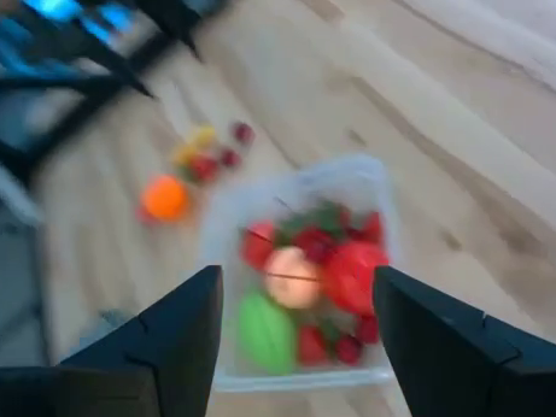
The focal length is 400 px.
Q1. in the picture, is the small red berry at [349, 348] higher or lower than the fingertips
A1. lower

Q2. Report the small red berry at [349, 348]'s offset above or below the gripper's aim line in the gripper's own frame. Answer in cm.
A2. 15.0 cm down

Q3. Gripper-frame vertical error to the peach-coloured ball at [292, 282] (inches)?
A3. 4.2 in down

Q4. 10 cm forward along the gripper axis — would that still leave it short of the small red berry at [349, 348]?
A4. yes

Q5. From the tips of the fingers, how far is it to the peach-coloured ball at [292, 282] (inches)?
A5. about 8.3 in

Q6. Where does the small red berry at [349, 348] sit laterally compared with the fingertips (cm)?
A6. 5.0 cm right

